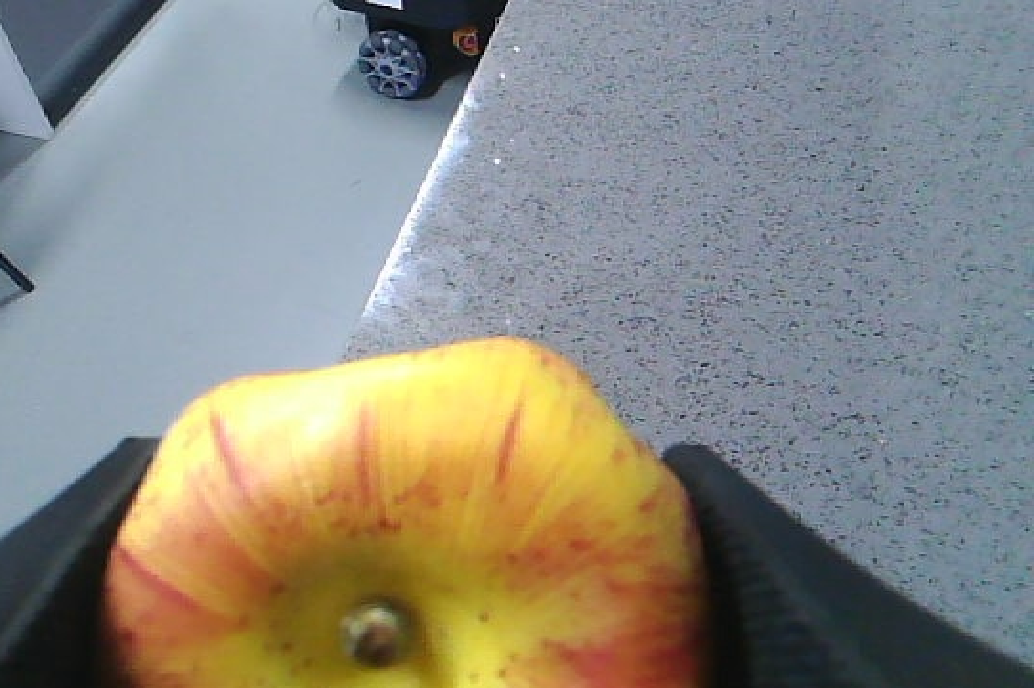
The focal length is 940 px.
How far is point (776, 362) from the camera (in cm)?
46.9
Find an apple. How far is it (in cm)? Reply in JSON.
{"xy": [415, 557], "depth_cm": 9.1}
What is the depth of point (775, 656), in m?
0.080
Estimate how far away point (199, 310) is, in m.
1.666
